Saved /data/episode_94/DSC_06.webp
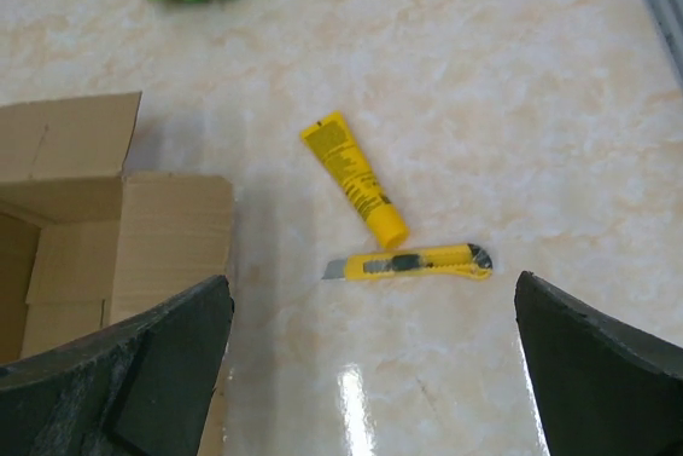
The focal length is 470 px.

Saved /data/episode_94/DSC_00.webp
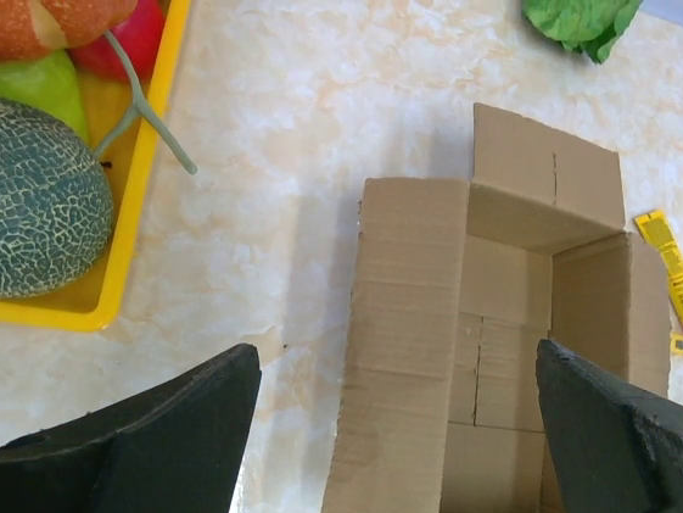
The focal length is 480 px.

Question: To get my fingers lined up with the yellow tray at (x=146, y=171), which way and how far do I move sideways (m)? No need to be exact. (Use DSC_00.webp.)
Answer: 0.17 meters left.

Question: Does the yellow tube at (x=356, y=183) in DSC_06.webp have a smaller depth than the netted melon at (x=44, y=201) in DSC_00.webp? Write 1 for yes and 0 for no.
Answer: 0

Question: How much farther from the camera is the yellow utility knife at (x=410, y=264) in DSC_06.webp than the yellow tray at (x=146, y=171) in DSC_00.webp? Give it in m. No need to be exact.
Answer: 0.09 meters.

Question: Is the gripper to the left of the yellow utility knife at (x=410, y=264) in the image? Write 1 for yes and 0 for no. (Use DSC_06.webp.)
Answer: 1

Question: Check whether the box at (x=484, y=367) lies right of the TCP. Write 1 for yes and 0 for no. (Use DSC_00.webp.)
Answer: 1

